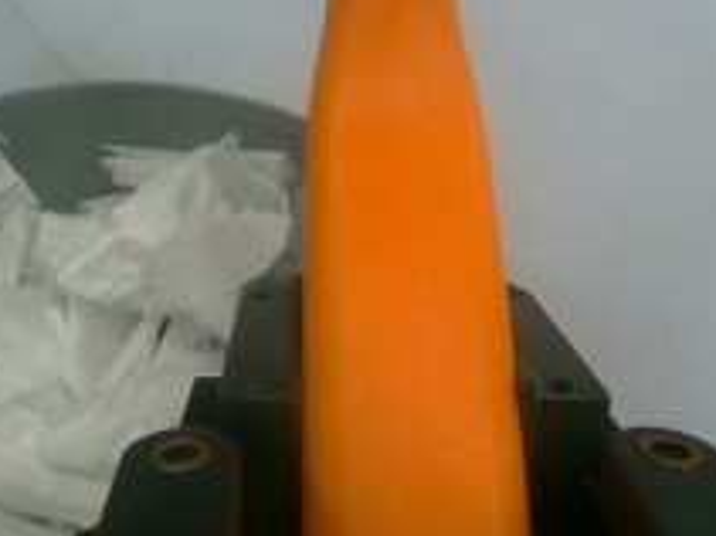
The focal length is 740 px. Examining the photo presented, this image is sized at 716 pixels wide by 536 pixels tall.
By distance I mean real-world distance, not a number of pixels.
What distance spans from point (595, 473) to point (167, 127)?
151 millimetres

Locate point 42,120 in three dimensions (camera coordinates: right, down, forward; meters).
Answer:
(-0.081, -0.038, 0.185)

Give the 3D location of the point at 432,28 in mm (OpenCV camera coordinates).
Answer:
(10, -32, 100)

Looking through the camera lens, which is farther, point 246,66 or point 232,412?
point 246,66

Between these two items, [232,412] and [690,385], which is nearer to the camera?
[232,412]

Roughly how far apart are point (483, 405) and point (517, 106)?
16.8cm

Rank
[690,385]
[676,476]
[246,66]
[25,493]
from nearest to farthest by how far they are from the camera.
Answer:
1. [676,476]
2. [25,493]
3. [690,385]
4. [246,66]

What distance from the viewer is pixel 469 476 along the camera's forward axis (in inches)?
2.96

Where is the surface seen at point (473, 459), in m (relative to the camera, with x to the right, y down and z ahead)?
(0.012, 0.020, 0.076)

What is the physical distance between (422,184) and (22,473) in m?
0.111

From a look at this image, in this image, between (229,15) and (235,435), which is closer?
(235,435)

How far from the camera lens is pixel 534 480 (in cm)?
8.0

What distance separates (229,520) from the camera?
6.2 centimetres

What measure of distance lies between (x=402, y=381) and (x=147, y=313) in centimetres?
10.1

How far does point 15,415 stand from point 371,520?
112 millimetres

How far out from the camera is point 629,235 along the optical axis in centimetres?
20.7

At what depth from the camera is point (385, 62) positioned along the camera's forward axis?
98mm

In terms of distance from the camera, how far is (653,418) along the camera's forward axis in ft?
0.593

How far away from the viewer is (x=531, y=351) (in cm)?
8.8

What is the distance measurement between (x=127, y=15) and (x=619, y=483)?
0.773 feet

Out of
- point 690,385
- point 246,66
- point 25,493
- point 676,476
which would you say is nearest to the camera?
point 676,476

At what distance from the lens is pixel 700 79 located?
0.771 ft

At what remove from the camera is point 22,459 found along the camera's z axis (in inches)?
5.91
